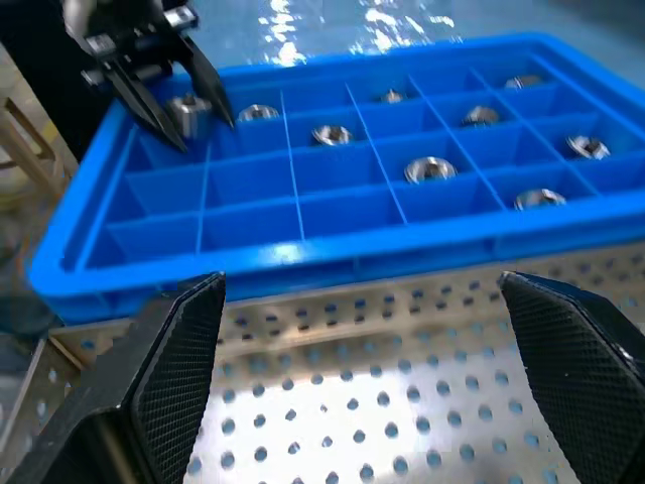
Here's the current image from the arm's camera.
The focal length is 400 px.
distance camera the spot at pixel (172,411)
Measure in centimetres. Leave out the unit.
6.7
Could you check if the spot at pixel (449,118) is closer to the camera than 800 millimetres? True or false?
True.
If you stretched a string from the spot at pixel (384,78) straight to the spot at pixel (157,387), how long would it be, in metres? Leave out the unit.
0.341
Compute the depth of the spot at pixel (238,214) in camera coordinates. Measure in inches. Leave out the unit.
9.0
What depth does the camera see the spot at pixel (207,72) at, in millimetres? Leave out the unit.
292
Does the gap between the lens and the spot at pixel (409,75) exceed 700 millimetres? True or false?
False.
